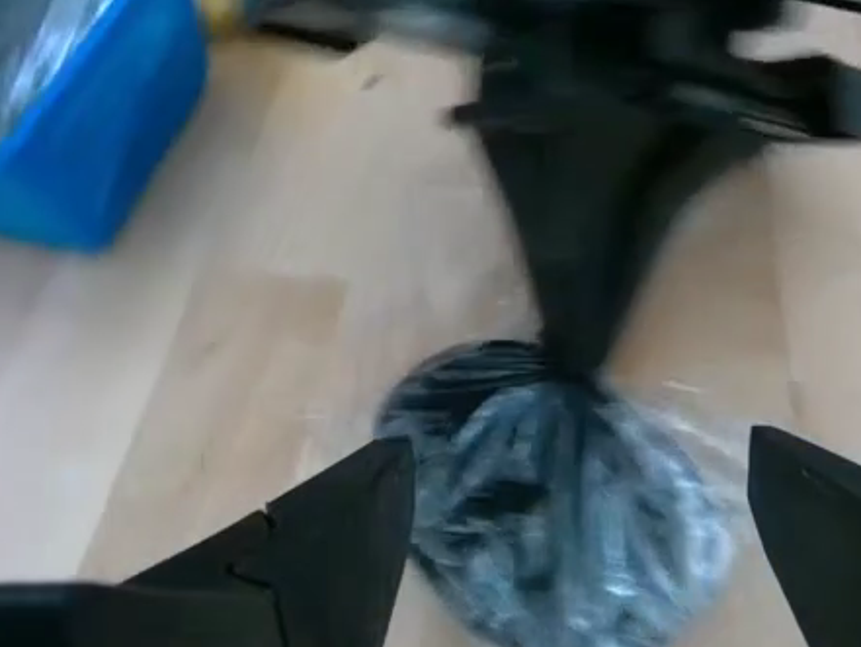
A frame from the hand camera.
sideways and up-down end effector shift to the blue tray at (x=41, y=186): 13.8 centimeters left, then 3.7 centimeters up
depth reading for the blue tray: 16.7 centimeters
